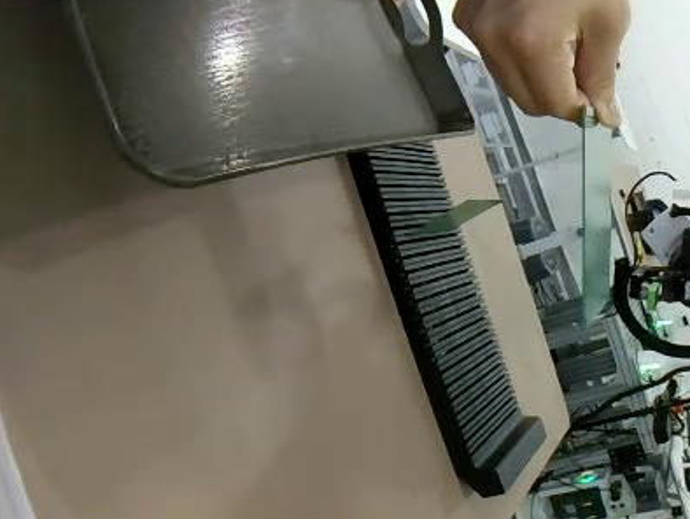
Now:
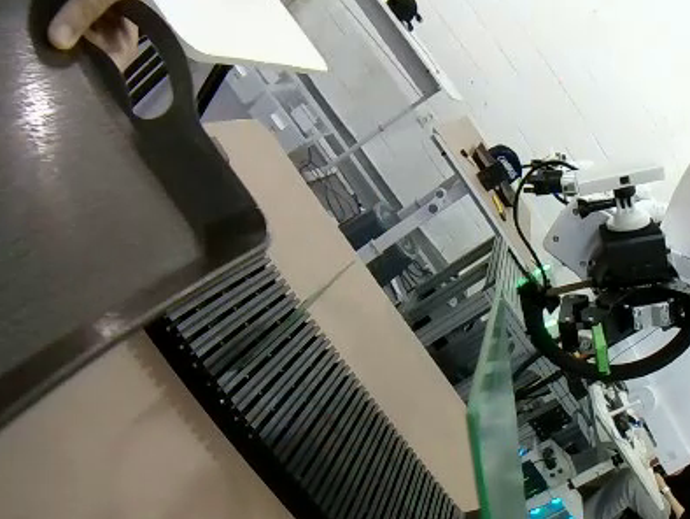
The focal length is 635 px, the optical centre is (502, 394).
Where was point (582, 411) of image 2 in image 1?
[659, 458]
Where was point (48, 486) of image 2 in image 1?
[277, 227]
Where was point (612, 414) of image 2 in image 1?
[684, 466]
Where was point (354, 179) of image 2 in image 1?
[519, 193]
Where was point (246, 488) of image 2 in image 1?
[385, 303]
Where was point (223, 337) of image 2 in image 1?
[402, 210]
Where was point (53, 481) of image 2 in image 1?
[281, 227]
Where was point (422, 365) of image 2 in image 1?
[529, 314]
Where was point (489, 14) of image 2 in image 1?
[681, 80]
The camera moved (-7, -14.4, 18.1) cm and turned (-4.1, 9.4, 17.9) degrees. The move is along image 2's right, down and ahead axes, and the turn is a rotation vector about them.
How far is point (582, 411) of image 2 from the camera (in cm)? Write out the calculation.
In image 1: (659, 458)
Lens distortion: small
Corrected for the turn = (659, 458) rotated by (4.1, -9.4, -17.9) degrees = (558, 378)
Shift in y = 378 - 411 = -33 px
Pixels from centre = 378 - 394 = -16 px
Depth = (focal length * move down - pixels from centre * move ahead) / shift = (635 * (-14.4) - (-16) * 18.1) / (-33) = (-9144 - (-289.6)) / (-33) = -8854.4 / (-33) = 268.3 cm
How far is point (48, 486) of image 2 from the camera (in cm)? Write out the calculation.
In image 1: (277, 227)
Lens distortion: too large to triangulate
Estimated depth ~ 26.7 cm
